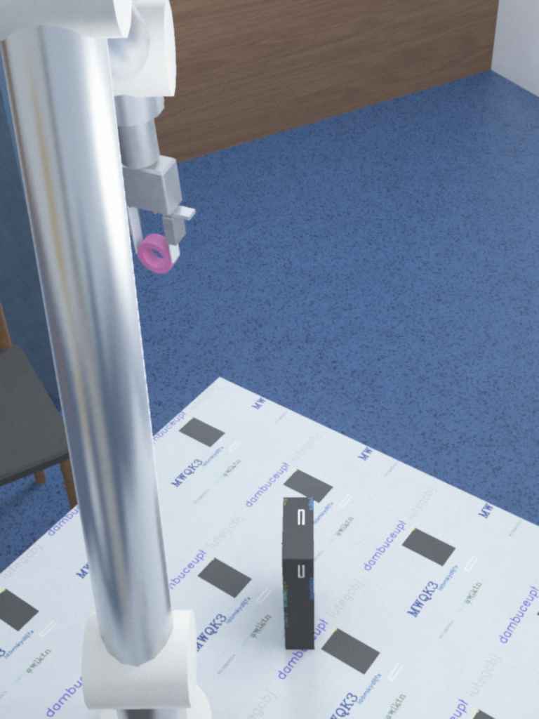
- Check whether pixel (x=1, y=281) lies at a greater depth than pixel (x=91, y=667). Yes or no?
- Yes.
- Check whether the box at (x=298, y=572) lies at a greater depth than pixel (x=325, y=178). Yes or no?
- No.
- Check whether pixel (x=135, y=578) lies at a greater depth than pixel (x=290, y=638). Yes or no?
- No.
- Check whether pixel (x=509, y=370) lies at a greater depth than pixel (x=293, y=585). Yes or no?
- Yes.
